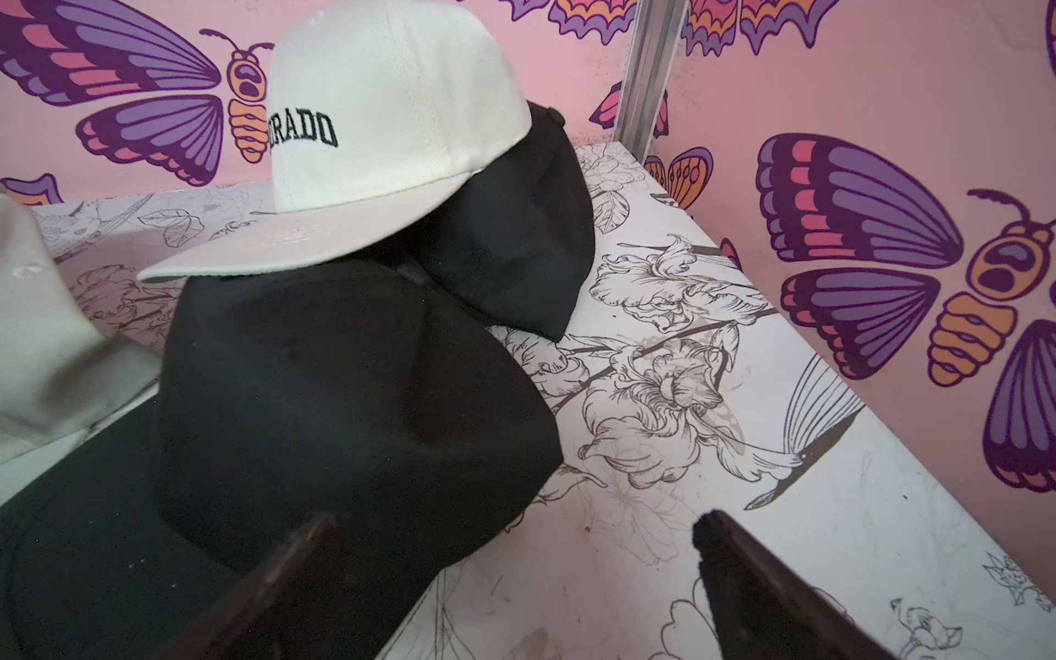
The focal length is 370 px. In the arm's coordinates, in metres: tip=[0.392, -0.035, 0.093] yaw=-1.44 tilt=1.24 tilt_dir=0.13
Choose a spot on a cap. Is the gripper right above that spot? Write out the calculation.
Cap: at (397, 106)
Where the gripper would land: (519, 604)
Offset right in the image: about -0.065 m
Offset up in the image: about 0.177 m
Image right, in the arm's axes = (cos(yaw), sin(yaw)) = (cos(-1.44), sin(-1.44)) = (0.130, -0.991)
Image up, in the arm's axes = (-sin(yaw), cos(yaw)) = (0.991, 0.130)
Move = offset right * image right + offset up * image up = -0.065 * (0.130, -0.991) + 0.177 * (0.991, 0.130) = (0.167, 0.087) m
New position = tip + move = (0.392, -0.035) + (0.167, 0.087) = (0.559, 0.052) m
Distance to move = sqrt(0.167^2 + 0.087^2) = 0.188 m
Lined up (within 0.02 m)? 0.188 >= 0.02, so no
